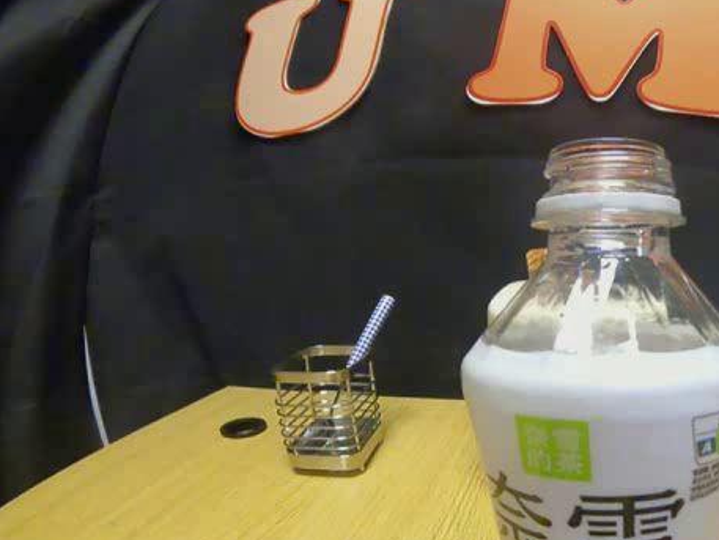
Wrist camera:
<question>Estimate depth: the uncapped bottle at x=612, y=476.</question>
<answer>Maybe 2.5 inches.</answer>
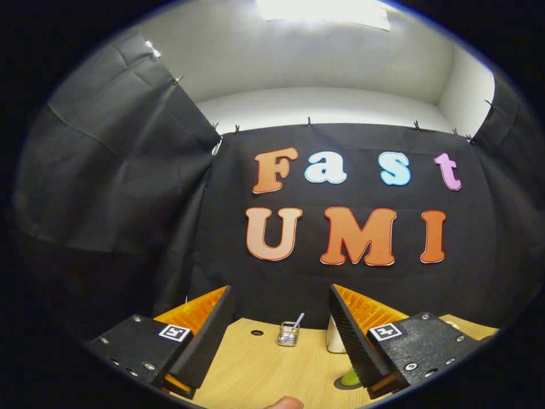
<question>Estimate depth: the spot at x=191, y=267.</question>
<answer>Maybe 34.5 inches.</answer>
